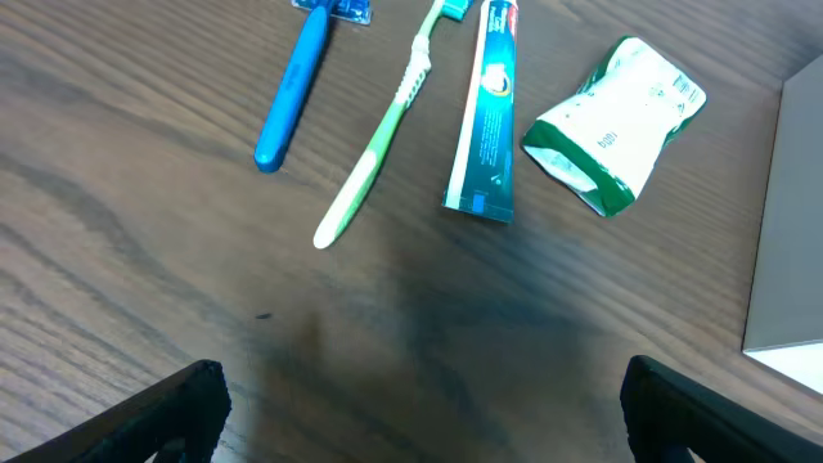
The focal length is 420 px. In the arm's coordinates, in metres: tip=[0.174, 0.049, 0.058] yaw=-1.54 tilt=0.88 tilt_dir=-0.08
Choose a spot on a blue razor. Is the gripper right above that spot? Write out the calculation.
Blue razor: at (266, 153)
Spot straight below the gripper: (383, 394)
Error right in the picture ≈ -0.056 m
Error up in the picture ≈ 0.097 m
Picture right, in the arm's axes = (cos(yaw), sin(yaw)) = (cos(-1.54), sin(-1.54)) = (0.031, -1.000)
Picture up, in the arm's axes = (-sin(yaw), cos(yaw)) = (1.000, 0.031)
Move = error right · picture right + error up · picture up = -0.056 · (0.031, -1.000) + 0.097 · (1.000, 0.031) = (0.095, 0.059) m
Target = tip + move = (0.174, 0.049) + (0.095, 0.059) = (0.269, 0.108) m
Distance to move = √(0.095² + 0.059²) = 0.112 m
Lined up (within 0.02 m)? 0.112 ≥ 0.02, so no
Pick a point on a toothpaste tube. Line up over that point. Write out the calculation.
Toothpaste tube: at (479, 192)
Spot straight below the gripper: (383, 394)
Error right in the picture ≈ 0.040 m
Error up in the picture ≈ 0.087 m
Picture right, in the arm's axes = (cos(yaw), sin(yaw)) = (cos(-1.54), sin(-1.54)) = (0.031, -1.000)
Picture up, in the arm's axes = (-sin(yaw), cos(yaw)) = (1.000, 0.031)
Move = error right · picture right + error up · picture up = 0.040 · (0.031, -1.000) + 0.087 · (1.000, 0.031) = (0.088, -0.037) m
Target = tip + move = (0.174, 0.049) + (0.088, -0.037) = (0.262, 0.012) m
Distance to move = √(0.088² + (-0.037)²) = 0.095 m
Already lined up (within 0.02 m)? 0.095 ≥ 0.02, so no
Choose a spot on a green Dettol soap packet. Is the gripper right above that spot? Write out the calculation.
Green Dettol soap packet: at (596, 140)
Spot straight below the gripper: (383, 394)
Error right in the picture ≈ 0.086 m
Error up in the picture ≈ 0.104 m
Picture right, in the arm's axes = (cos(yaw), sin(yaw)) = (cos(-1.54), sin(-1.54)) = (0.031, -1.000)
Picture up, in the arm's axes = (-sin(yaw), cos(yaw)) = (1.000, 0.031)
Move = error right · picture right + error up · picture up = 0.086 · (0.031, -1.000) + 0.104 · (1.000, 0.031) = (0.107, -0.083) m
Target = tip + move = (0.174, 0.049) + (0.107, -0.083) = (0.281, -0.034) m
Distance to move = √(0.107² + (-0.083)²) = 0.135 m
Lined up (within 0.02 m)? 0.135 ≥ 0.02, so no
